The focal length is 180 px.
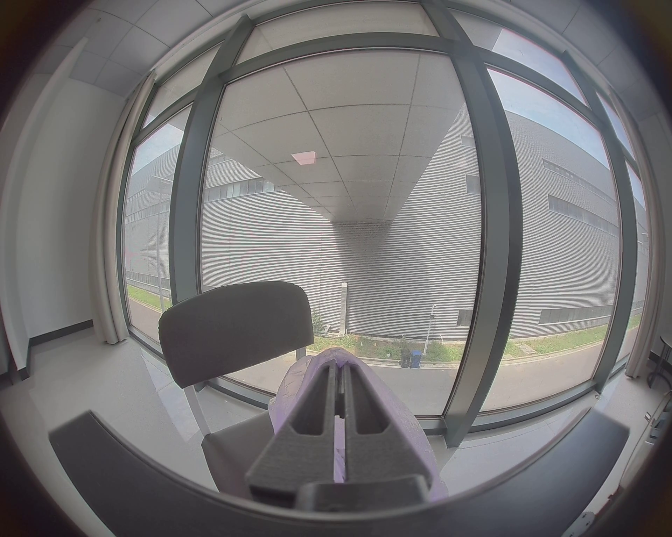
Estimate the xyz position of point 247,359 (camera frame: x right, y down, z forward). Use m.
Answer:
(-0.216, 0.221, 0.386)

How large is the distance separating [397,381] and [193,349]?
32.41 inches

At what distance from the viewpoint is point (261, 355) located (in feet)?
1.35

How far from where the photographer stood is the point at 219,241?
86.3 cm

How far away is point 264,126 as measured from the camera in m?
0.66

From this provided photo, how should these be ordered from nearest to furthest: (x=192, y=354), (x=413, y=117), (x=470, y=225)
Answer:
(x=192, y=354) → (x=413, y=117) → (x=470, y=225)

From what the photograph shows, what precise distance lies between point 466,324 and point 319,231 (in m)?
0.74

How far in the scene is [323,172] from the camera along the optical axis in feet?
2.27

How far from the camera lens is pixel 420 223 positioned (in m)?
0.67

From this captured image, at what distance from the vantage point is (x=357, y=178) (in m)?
0.65

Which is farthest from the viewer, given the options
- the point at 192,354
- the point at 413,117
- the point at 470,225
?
the point at 470,225

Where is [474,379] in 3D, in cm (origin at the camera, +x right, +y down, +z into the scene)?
(54.5, 44.1, 53.9)

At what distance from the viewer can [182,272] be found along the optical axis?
0.80 meters

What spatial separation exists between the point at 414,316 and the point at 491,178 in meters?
0.64

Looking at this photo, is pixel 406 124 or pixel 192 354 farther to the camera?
pixel 406 124

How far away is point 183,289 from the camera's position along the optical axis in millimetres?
805

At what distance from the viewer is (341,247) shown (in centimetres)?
74.0

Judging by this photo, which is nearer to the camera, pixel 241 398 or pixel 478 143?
pixel 478 143

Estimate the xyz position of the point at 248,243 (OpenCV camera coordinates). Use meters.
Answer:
(-0.429, -0.124, 0.827)

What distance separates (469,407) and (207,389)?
140.8cm

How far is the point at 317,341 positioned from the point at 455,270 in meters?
0.68

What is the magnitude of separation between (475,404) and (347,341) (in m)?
0.62

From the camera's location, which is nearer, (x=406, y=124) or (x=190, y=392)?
(x=190, y=392)
